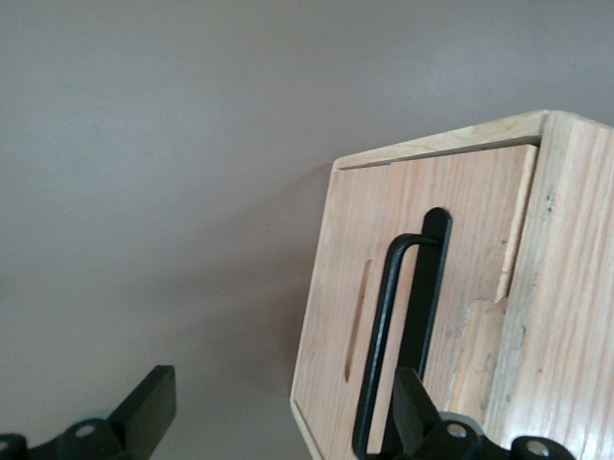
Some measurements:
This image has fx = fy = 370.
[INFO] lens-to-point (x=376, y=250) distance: 32 centimetres
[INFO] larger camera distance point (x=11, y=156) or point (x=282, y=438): Point (x=282, y=438)
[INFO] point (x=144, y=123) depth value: 42 centimetres
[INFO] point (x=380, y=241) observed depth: 31 centimetres
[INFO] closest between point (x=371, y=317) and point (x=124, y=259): Point (x=371, y=317)
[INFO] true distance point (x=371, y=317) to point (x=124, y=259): 29 centimetres
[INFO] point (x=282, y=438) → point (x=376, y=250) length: 34 centimetres
